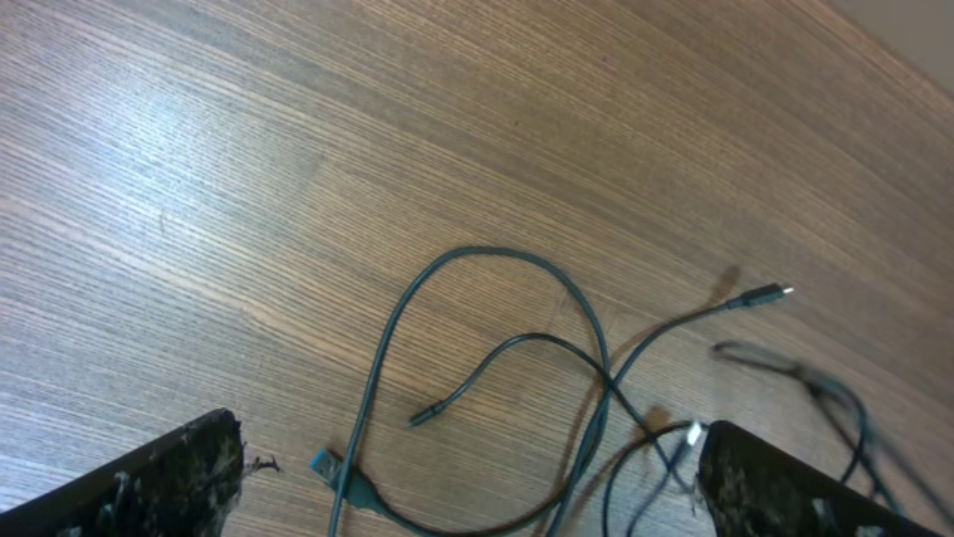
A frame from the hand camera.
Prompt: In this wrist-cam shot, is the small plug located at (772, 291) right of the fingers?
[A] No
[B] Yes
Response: B

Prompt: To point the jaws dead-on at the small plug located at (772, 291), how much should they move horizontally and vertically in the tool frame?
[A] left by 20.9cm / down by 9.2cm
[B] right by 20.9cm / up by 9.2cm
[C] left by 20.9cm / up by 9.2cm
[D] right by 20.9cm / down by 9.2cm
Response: D

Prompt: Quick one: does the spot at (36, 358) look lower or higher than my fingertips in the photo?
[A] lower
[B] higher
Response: B

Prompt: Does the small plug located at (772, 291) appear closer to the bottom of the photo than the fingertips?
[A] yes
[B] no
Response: B

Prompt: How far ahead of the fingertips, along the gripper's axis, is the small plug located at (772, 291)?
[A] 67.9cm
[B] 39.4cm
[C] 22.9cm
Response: C

